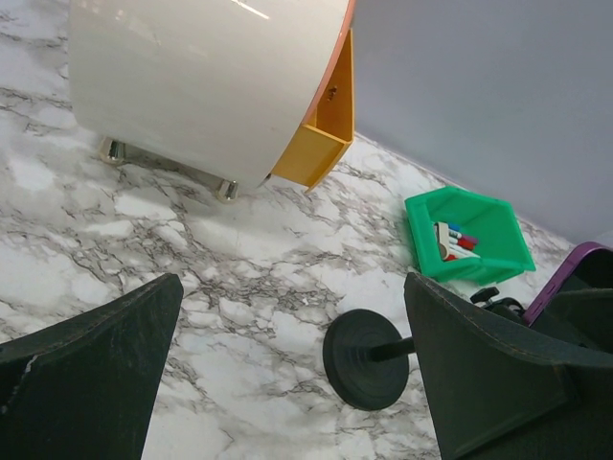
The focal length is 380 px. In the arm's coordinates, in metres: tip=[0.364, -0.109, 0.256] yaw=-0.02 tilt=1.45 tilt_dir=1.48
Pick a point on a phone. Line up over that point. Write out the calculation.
Phone: at (586, 268)
Going straight down, the gripper lands at: (167, 382)
Offset right in the picture: about 0.170 m
Offset up in the picture: about 0.032 m
Picture right, in the arm's axes = (cos(yaw), sin(yaw)) = (cos(-0.02), sin(-0.02)) = (1.000, -0.020)
Picture up, in the arm's axes = (-sin(yaw), cos(yaw)) = (0.020, 1.000)
Move = offset right * picture right + offset up * picture up = 0.170 * (1.000, -0.020) + 0.032 * (0.020, 1.000) = (0.171, 0.029) m
Goal = tip + move = (0.364, -0.109) + (0.171, 0.029) = (0.535, -0.080) m
Length of the move = sqrt(0.171^2 + 0.029^2) = 0.173 m
Lined up already (within 0.02 m)? 0.173 >= 0.02, so no
